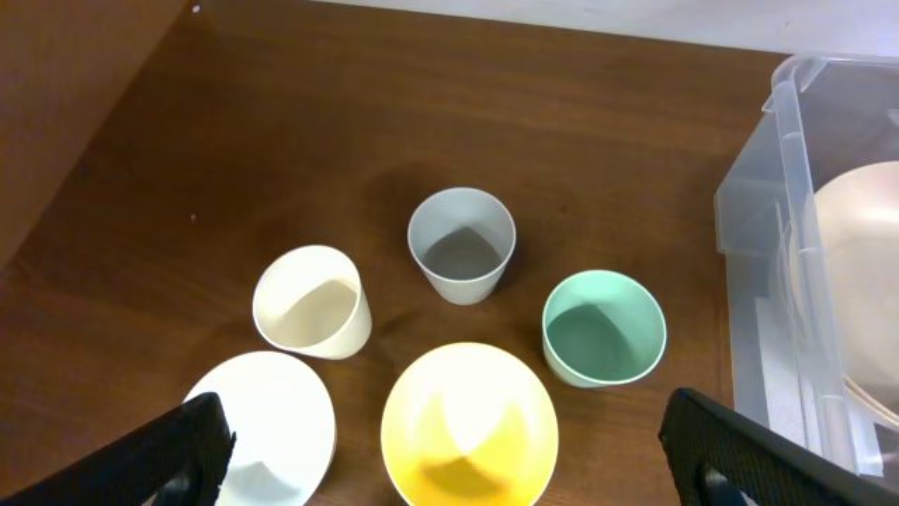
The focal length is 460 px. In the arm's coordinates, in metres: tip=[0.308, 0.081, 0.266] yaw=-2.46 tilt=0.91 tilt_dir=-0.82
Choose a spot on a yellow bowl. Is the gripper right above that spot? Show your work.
Yellow bowl: pixel (469, 427)
Going straight down, the gripper lands at: (475, 458)
Error right in the image: about -0.005 m
Error up in the image: about 0.021 m
Image right, in the arm's axes = (cos(yaw), sin(yaw)) = (cos(-2.46), sin(-2.46)) = (-0.777, -0.630)
Image up, in the arm's axes = (-sin(yaw), cos(yaw)) = (0.630, -0.777)
Move = error right * image right + error up * image up = -0.005 * (-0.777, -0.630) + 0.021 * (0.630, -0.777) = (0.017, -0.013) m
Goal = tip + move = (0.308, 0.081) + (0.017, -0.013) = (0.325, 0.068) m
Length of the move = sqrt(0.017^2 + (-0.013)^2) = 0.021 m
Lined up (within 0.02 m)? 0.021 >= 0.02, so no
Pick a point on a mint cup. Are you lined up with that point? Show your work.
Mint cup: pixel (604, 318)
Going straight down, the gripper lands at: (475, 458)
Error right in the image: about 0.104 m
Error up in the image: about 0.103 m
Image right, in the arm's axes = (cos(yaw), sin(yaw)) = (cos(-2.46), sin(-2.46)) = (-0.777, -0.630)
Image up, in the arm's axes = (-sin(yaw), cos(yaw)) = (0.630, -0.777)
Move = error right * image right + error up * image up = 0.104 * (-0.777, -0.630) + 0.103 * (0.630, -0.777) = (-0.016, -0.146) m
Goal = tip + move = (0.308, 0.081) + (-0.016, -0.146) = (0.292, -0.065) m
Length of the move = sqrt((-0.016)^2 + (-0.146)^2) = 0.147 m
Lined up (within 0.02 m)? 0.147 >= 0.02, so no
